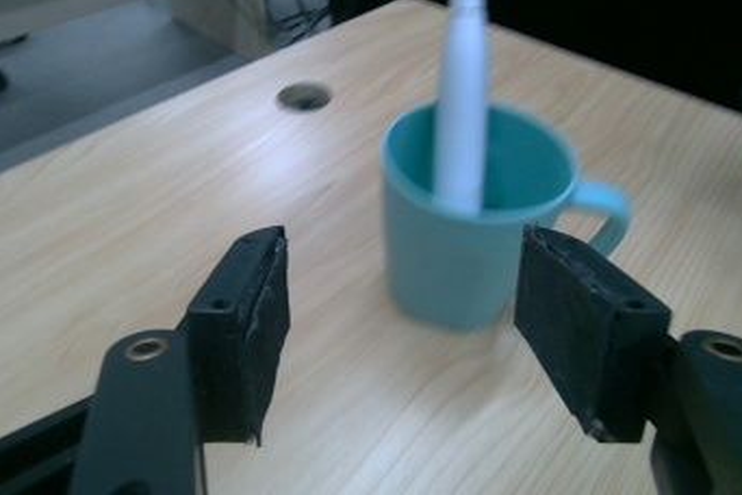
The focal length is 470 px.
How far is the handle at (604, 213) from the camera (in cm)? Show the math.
Real span ≈ 3.5 cm
Opposite edges: (585, 181), (620, 239)
Span in pixels = √((620 - 585)² + (239 - 181)²) = 68 px
Depth = focal length × real span / span in pixels = 470 × 3.5 / 68 = 24.2 cm
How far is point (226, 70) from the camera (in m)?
1.634
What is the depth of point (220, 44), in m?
1.770
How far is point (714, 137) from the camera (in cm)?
38.7
